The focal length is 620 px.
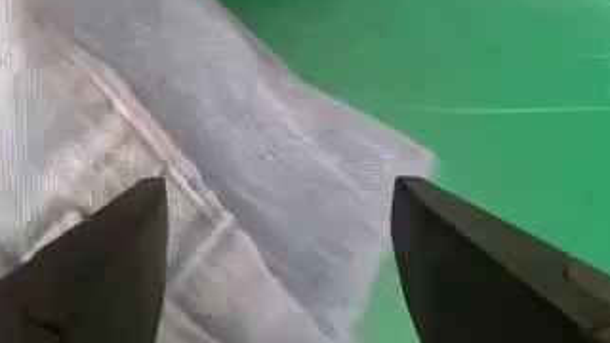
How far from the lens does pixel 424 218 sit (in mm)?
97

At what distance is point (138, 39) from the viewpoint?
0.497 ft

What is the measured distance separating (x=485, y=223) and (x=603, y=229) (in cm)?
15.9

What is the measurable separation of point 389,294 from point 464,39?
0.09m

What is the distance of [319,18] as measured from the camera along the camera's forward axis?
188mm

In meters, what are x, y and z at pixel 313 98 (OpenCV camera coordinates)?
(0.002, -0.022, 0.183)

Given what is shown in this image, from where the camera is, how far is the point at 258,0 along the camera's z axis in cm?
18.0

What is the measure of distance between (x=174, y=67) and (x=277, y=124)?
0.03 meters

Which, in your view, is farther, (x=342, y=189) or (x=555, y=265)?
(x=342, y=189)

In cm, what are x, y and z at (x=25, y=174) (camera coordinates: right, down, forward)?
(-6.0, 0.1, 12.8)

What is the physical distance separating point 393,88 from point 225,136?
0.06 m

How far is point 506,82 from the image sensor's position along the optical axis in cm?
21.7

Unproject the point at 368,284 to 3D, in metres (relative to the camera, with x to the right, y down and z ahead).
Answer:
(0.017, 0.031, 0.180)

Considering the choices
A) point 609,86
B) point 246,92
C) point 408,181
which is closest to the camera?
point 408,181

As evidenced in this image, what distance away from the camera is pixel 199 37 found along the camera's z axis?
0.529ft

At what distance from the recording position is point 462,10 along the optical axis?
21.2 cm

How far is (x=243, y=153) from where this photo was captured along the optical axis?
0.16m

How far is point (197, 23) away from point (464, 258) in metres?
0.10

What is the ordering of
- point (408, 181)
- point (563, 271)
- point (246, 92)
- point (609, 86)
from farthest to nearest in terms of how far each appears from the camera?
1. point (609, 86)
2. point (246, 92)
3. point (408, 181)
4. point (563, 271)

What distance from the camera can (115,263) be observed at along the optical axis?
7.1cm

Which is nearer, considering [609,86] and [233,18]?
[233,18]

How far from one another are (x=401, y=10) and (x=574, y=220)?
93mm

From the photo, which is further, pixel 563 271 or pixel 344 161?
pixel 344 161
